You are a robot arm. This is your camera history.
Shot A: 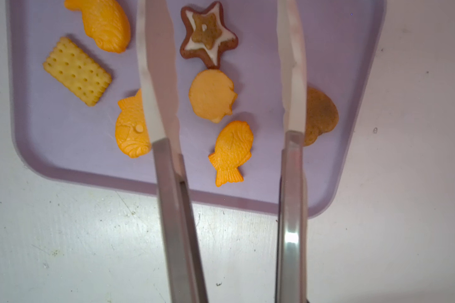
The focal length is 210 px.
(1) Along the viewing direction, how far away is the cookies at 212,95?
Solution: 7.7 in
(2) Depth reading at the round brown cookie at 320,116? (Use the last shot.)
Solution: 8.3 in
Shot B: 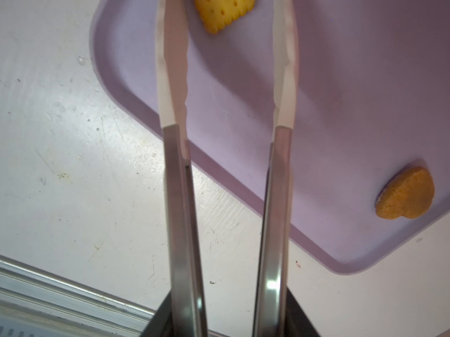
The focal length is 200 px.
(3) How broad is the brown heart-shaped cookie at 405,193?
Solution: 1.9 in
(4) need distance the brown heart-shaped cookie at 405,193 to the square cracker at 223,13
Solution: 8.2 in
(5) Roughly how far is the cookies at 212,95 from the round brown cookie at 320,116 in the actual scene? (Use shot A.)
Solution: 4.2 in
